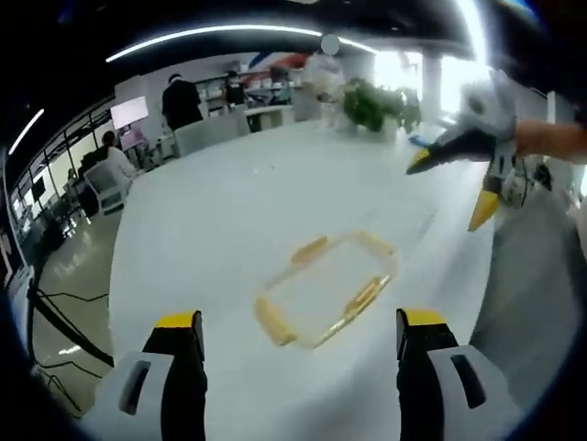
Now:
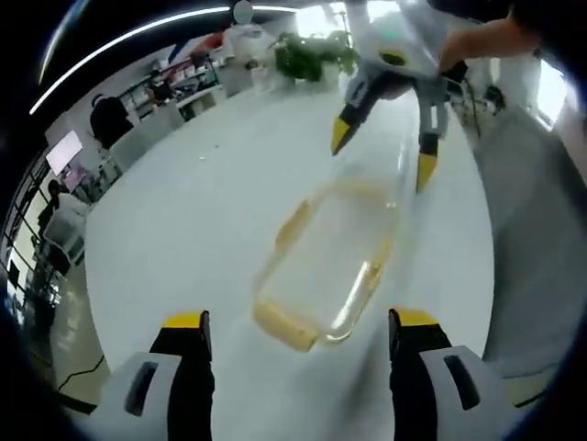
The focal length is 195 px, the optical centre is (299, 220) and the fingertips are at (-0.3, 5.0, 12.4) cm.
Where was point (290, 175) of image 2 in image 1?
[325, 212]
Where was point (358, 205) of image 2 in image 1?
[369, 254]
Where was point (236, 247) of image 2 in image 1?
[259, 254]
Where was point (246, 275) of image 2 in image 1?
[259, 277]
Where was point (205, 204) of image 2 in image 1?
[246, 212]
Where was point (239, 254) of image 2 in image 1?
[260, 260]
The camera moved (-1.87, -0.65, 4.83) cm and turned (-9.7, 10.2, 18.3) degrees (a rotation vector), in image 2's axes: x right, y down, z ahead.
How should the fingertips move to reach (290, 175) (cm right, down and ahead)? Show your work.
In image 1: (325, 212)
Lens distortion: small
Corrected for the turn = (325, 212) rotated by (9.7, -10.2, -18.3) degrees = (282, 177)
Shift in x = 282 - 290 = -8 px, too small to triangulate
Depth: about 30.4 cm
Right of the camera: about -1.5 cm
Down from the camera: about -7.2 cm
From the fingertips = (right, down, depth) - fingertips = (-1.5, -7.2, 30.4) - (-0.3, 5.0, 12.4) = (-1.2, -12.2, 18.0) cm
Would closing now pinch that exact spot? no
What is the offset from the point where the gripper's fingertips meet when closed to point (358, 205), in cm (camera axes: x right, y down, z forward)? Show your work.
In image 1: (369, 254)
Lens distortion: too large to triangulate
Depth: about 23.9 cm
Right of the camera: about 7.4 cm
Down from the camera: about -1.9 cm
From the fingertips = (right, down, depth) - fingertips = (7.4, -1.9, 23.9) - (-0.3, 5.0, 12.4) = (7.7, -6.9, 11.5) cm
Would closing now pinch that exact spot? no
